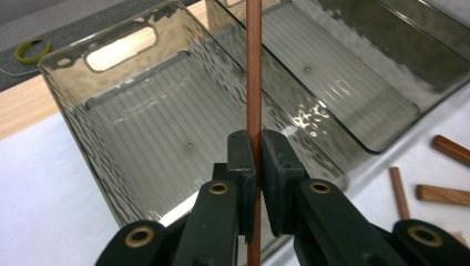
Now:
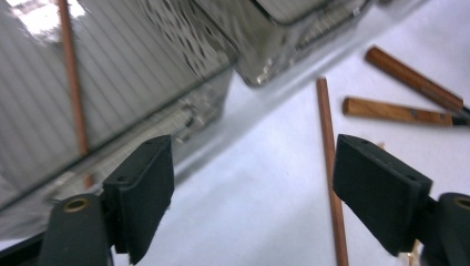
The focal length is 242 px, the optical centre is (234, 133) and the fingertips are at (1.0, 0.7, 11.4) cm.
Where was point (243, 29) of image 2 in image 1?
[336, 144]
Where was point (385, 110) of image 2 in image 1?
[457, 197]
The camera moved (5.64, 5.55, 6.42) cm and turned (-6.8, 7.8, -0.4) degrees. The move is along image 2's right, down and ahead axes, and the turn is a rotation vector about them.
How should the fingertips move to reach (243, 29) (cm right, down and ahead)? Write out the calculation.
In image 1: (336, 144)
Lens distortion: small
Corrected for the turn = (336, 144) rotated by (6.8, -7.8, 0.4) degrees = (299, 116)
Shift in y = 116 - 29 = 87 px
Pixels from centre = 116 - 133 = -17 px
Depth = (focal length * move down - pixels from centre * move ahead) / shift = (242 * 5.55 - (-17) * 6.42) / 87 = (1343.1 - (-109.14)) / 87 = 1452.24 / 87 = 16.7 cm
Right of the camera = (x - centre x) * depth / focal length = (243 - 234) * 16.7 / 242 = 0.6 cm
Down from the camera = (y - centre y) * depth / focal length = (29 - 133) * 16.7 / 242 = -7.2 cm
From the fingertips = (right, down, depth) - fingertips = (0.6, -7.2, 16.7) - (1.0, 0.7, 11.4) = (-0.4, -7.9, 5.3) cm
Would closing now pinch that exact spot? no
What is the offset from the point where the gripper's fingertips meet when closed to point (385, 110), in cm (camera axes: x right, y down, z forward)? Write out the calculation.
In image 1: (457, 197)
Lens distortion: small
Corrected for the turn = (457, 197) rotated by (6.8, -7.8, 0.4) degrees = (398, 163)
Shift in y = 163 - 110 = 53 px
Pixels from centre = 163 - 133 = 30 px
Depth = (focal length * move down - pixels from centre * move ahead) / shift = (242 * 5.55 - 30 * 6.42) / 53 = (1343.1 - 192.6) / 53 = 1150.5 / 53 = 21.7 cm
Right of the camera = (x - centre x) * depth / focal length = (385 - 234) * 21.7 / 242 = 13.5 cm
Down from the camera = (y - centre y) * depth / focal length = (110 - 133) * 21.7 / 242 = -2.1 cm
From the fingertips = (right, down, depth) - fingertips = (13.5, -2.1, 21.7) - (1.0, 0.7, 11.4) = (12.5, -2.8, 10.3) cm
Would closing now pinch that exact spot? no
